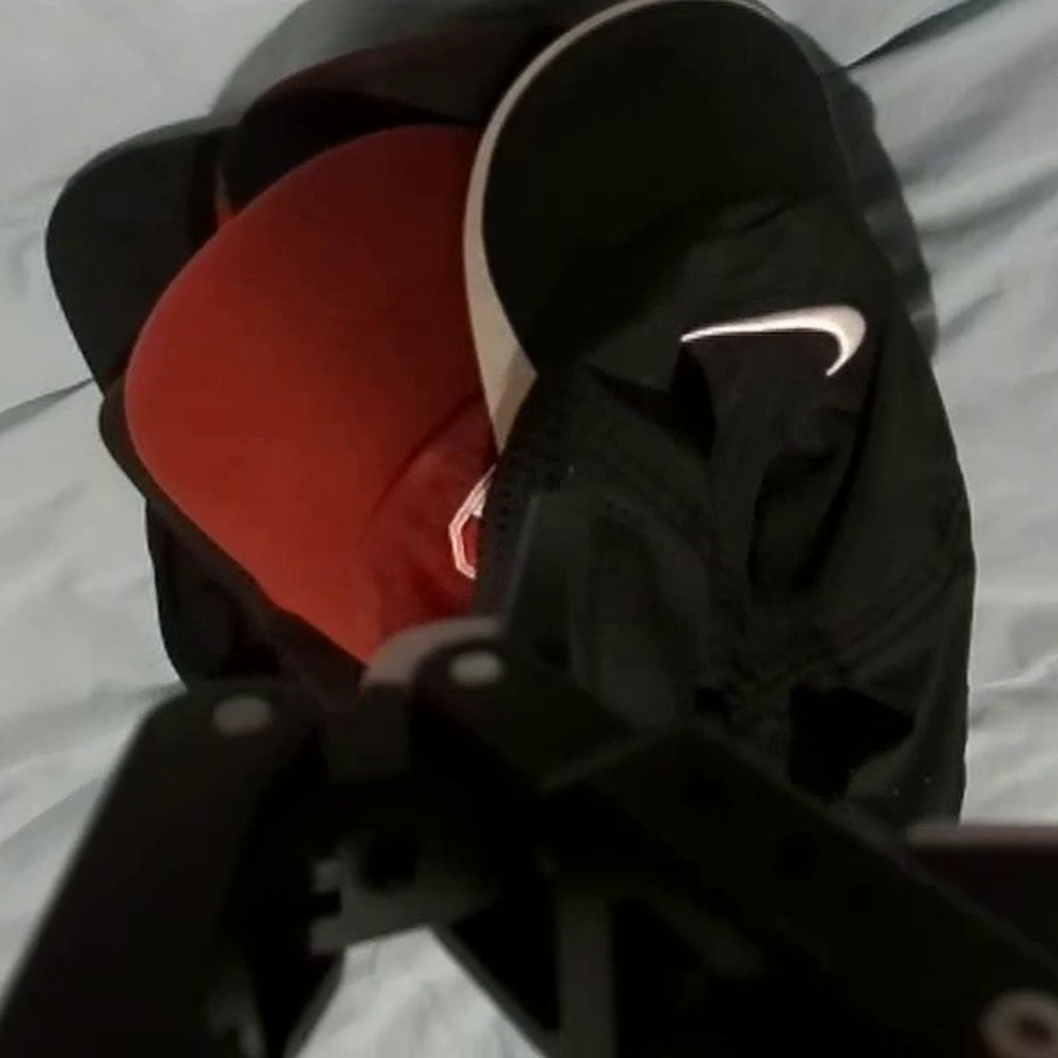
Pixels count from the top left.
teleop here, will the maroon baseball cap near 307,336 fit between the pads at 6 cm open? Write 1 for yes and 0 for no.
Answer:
0
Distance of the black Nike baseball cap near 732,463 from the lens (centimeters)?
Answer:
33.9 cm
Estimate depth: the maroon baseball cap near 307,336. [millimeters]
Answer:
323 mm
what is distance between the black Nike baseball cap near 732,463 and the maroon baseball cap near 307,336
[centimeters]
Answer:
11.0 cm
